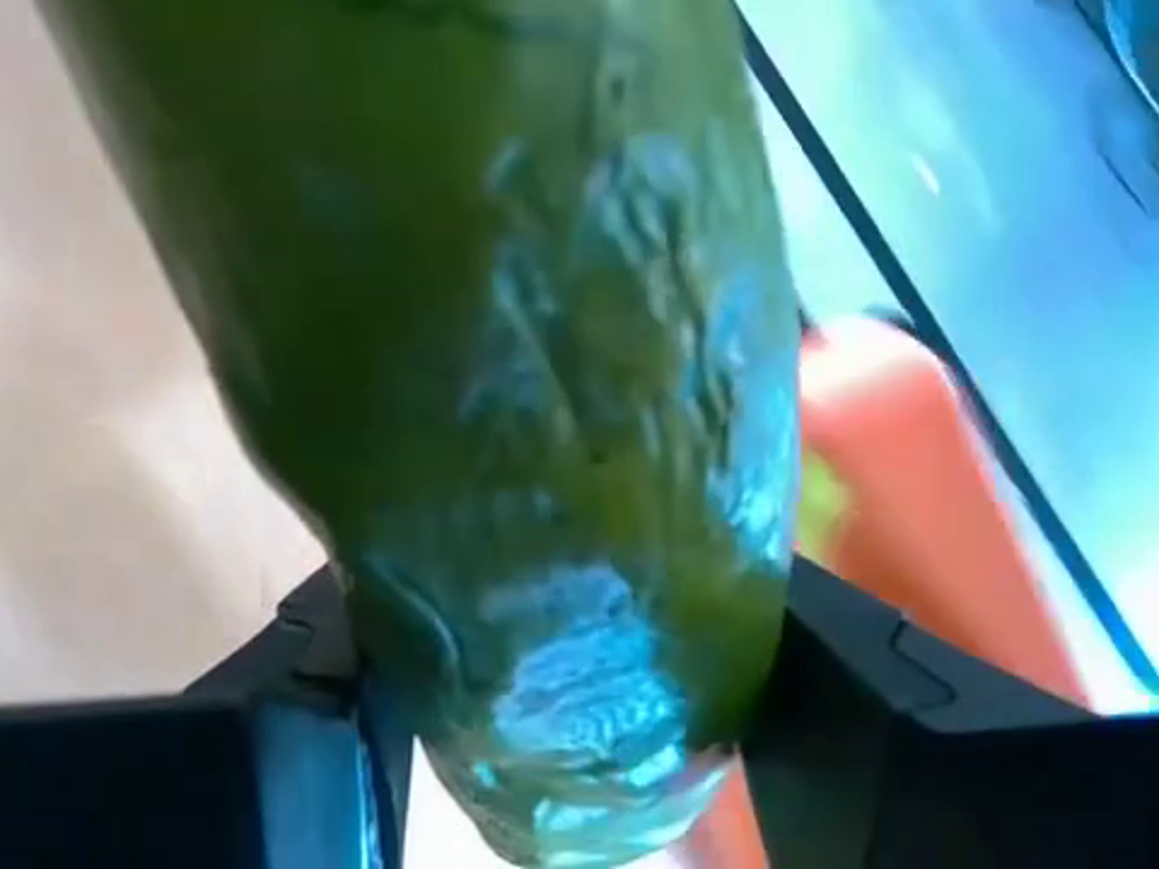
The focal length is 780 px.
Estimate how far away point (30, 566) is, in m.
0.219
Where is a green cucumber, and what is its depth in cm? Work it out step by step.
Pixel: (493, 363)
Edges: (259, 467), (781, 221)
Span in the image = √((781 − 259)² + (467 − 221)²) = 577 px
True span ≈ 4.6 cm
Distance from the camera = focal length × true span ÷ span in the image = 780 × 4.6 ÷ 577 = 6.2 cm
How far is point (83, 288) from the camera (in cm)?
24.0
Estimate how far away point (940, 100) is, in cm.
152.1
